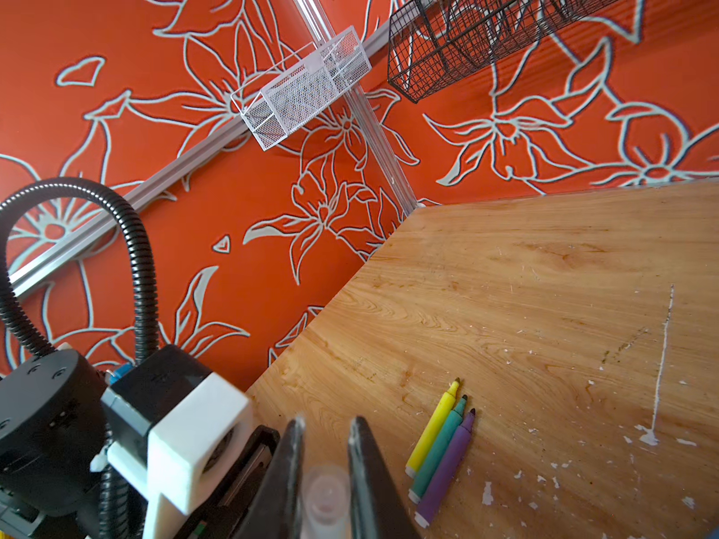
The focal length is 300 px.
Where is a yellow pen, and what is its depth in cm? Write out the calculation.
Location: (446, 403)
Edges: (408, 475), (459, 379)
Apparent size = √((459 − 408)² + (475 − 379)²) = 109 px
Real size ≈ 12.1 cm
Depth = focal length × real size ÷ apparent size = 300 × 12.1 ÷ 109 = 33.3 cm
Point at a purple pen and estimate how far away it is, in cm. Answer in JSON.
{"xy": [428, 508], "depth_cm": 29.4}
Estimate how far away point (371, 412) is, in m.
0.432
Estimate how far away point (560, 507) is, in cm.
25.3
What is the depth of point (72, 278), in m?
0.542
